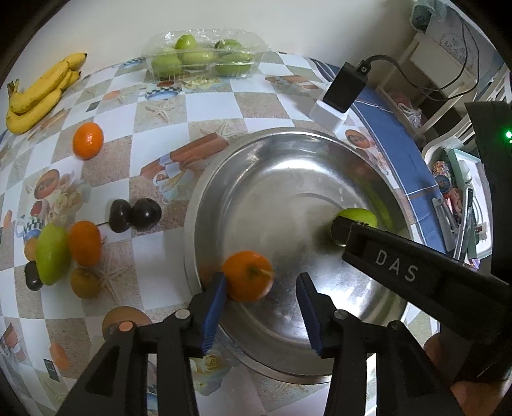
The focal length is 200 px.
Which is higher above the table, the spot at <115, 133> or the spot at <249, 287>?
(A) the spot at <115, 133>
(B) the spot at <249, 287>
B

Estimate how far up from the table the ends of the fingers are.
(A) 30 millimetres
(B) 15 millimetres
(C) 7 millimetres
A

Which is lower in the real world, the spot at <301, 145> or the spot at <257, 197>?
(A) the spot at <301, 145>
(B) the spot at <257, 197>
B

